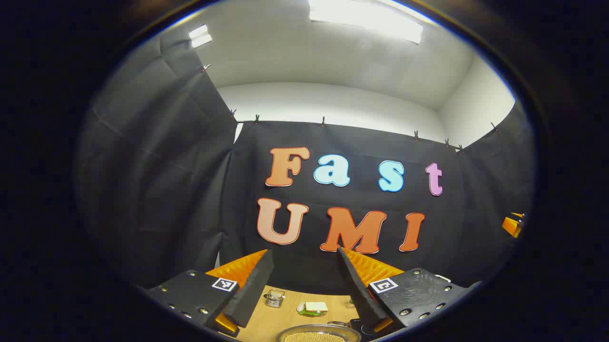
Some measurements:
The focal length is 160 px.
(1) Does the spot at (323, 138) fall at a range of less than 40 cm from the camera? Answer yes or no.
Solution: No
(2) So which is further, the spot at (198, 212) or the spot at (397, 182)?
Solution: The spot at (397, 182)
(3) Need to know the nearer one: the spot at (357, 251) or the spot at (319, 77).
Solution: The spot at (357, 251)
